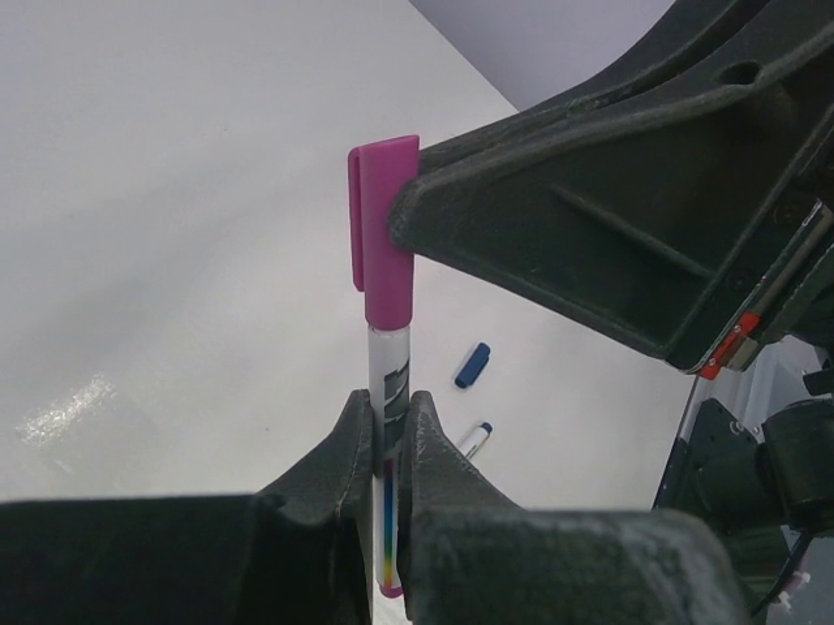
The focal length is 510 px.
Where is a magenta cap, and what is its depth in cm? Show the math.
Location: (381, 168)
Endpoints: (383, 141), (383, 330)
Span in pixels = 330 - 141 = 189 px
Physical span ≈ 4.1 cm
Distance = focal length * physical span / span in pixels = 510 * 4.1 / 189 = 11.1 cm
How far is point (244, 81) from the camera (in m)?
0.422
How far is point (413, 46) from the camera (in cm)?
56.8
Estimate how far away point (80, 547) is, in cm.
3.2
